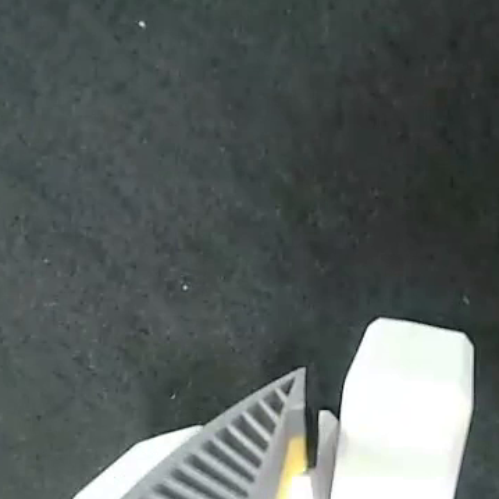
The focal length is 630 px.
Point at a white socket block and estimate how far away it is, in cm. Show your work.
Location: (406, 409)
Opposite edges: (337, 454), (456, 478)
Span in the image = √((456 − 337)² + (478 − 454)²) = 121 px
Real span ≈ 2.0 cm
Depth = focal length × real span ÷ span in the image = 630 × 2.0 ÷ 121 = 10.4 cm
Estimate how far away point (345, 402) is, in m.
0.11
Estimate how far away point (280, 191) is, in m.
0.14
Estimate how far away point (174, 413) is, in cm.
14.9
